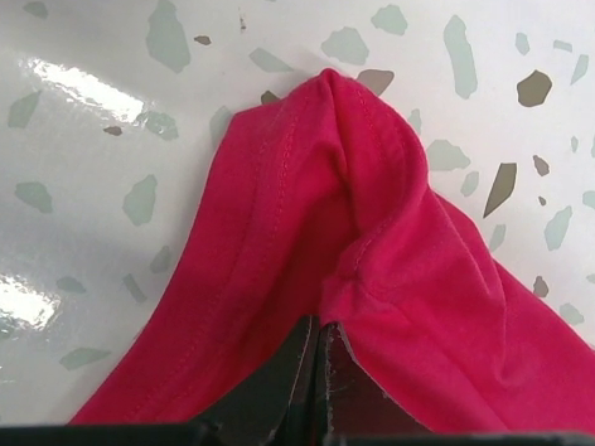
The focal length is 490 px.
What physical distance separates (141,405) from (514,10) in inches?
8.21

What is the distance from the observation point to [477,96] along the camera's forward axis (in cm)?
19.8

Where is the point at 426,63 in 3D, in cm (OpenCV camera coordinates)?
(5.1, -6.2, 19.1)

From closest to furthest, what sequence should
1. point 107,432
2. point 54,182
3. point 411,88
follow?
point 107,432
point 54,182
point 411,88

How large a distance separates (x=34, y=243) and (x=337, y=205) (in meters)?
0.098

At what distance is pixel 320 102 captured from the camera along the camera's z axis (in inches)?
6.48

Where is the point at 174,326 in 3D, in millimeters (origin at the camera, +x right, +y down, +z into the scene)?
(-40, 35, 166)

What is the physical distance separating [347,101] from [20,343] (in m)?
0.132

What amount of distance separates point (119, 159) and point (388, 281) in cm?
9.7

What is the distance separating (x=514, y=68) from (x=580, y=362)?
0.436 feet

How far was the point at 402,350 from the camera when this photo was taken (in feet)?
0.554

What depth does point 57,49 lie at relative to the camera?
0.160m

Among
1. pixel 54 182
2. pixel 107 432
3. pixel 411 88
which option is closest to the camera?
pixel 107 432

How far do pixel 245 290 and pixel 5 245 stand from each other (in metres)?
0.075

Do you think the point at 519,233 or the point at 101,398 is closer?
the point at 101,398

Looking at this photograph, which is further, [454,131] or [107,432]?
[454,131]

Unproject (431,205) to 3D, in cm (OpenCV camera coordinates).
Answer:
(4.7, -0.6, 16.8)

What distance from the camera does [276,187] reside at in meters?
0.161

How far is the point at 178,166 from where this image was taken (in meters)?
0.171

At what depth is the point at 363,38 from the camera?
0.603ft

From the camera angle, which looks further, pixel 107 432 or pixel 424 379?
pixel 424 379

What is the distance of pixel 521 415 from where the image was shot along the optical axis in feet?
0.632

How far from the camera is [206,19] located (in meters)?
0.169
